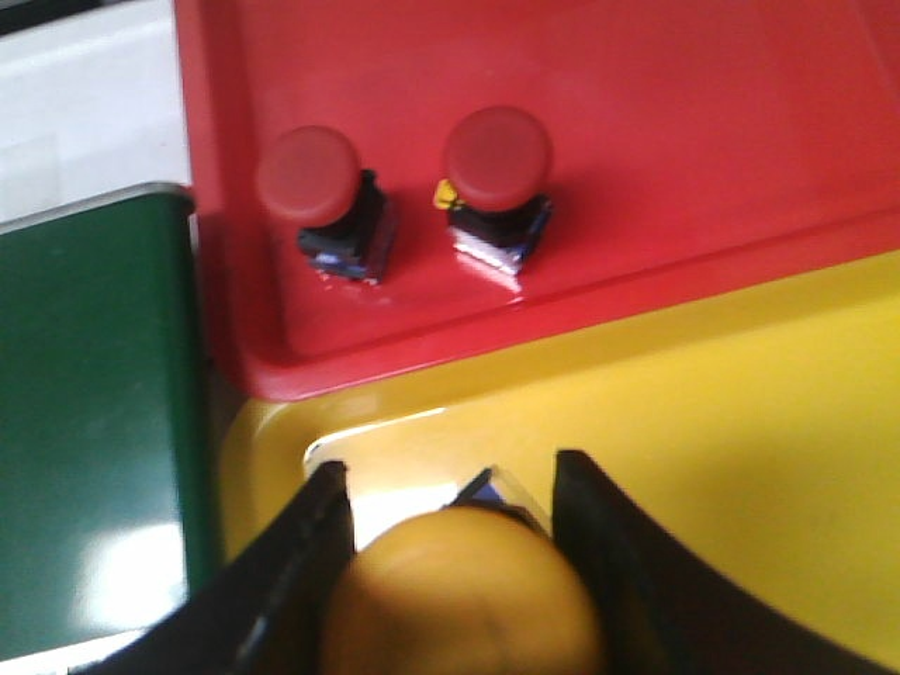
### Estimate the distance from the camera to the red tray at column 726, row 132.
12.4 inches

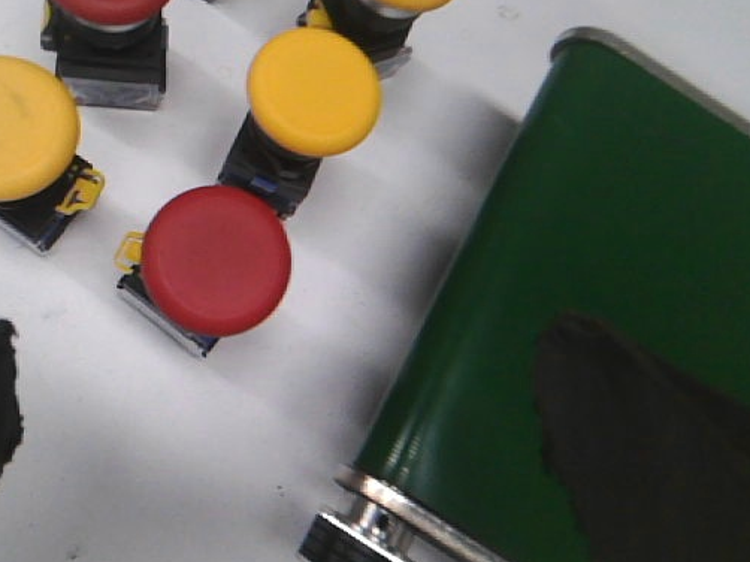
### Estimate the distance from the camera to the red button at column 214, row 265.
7.1 inches

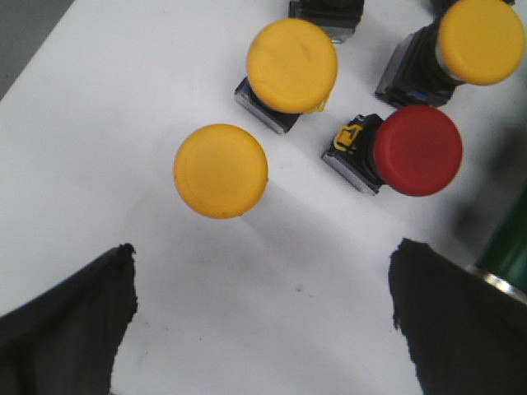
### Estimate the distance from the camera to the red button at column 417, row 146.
6.6 inches

